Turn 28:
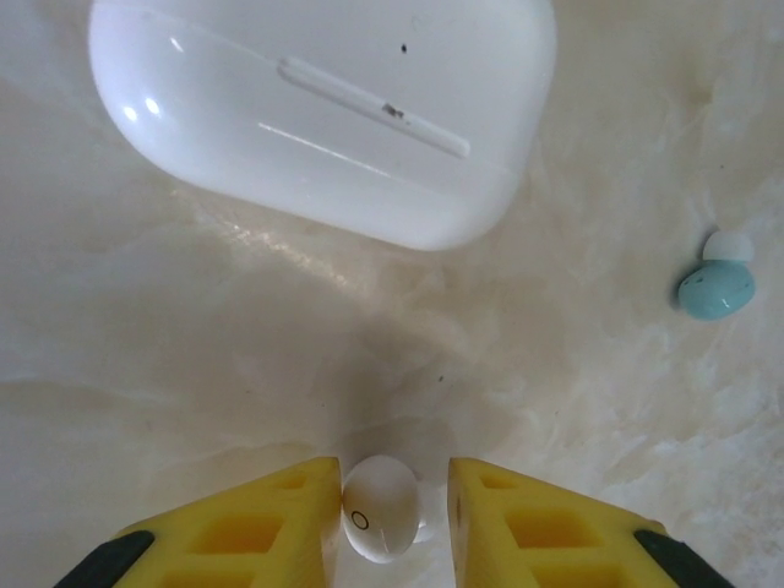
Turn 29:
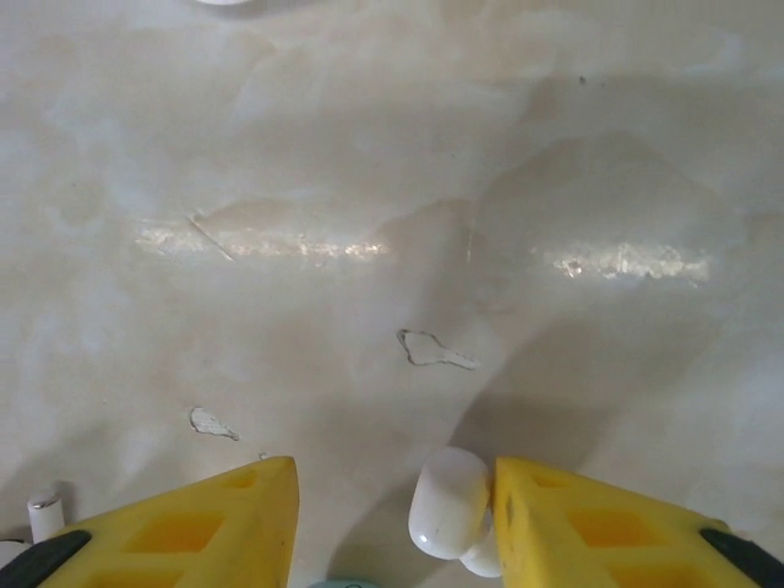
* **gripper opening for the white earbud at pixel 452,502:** 1.6 centimeters
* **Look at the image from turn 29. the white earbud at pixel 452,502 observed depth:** 9.4 centimeters
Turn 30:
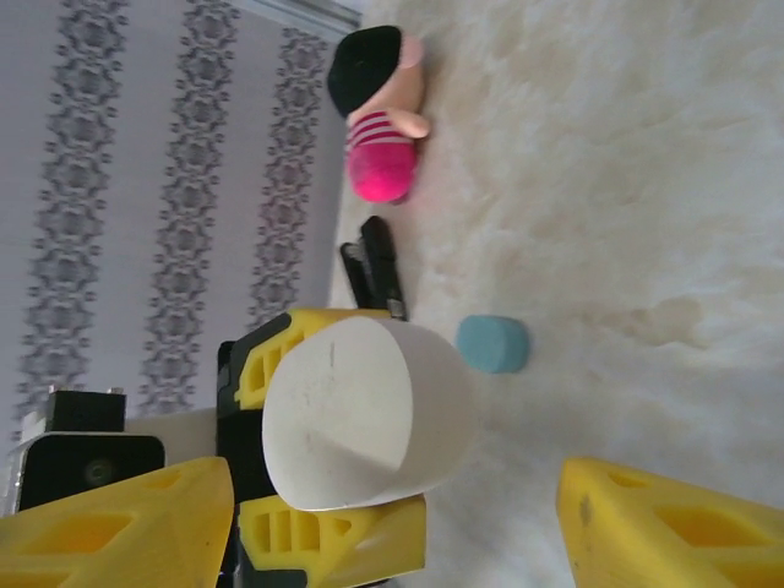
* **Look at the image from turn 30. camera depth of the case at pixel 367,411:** 9.9 centimeters
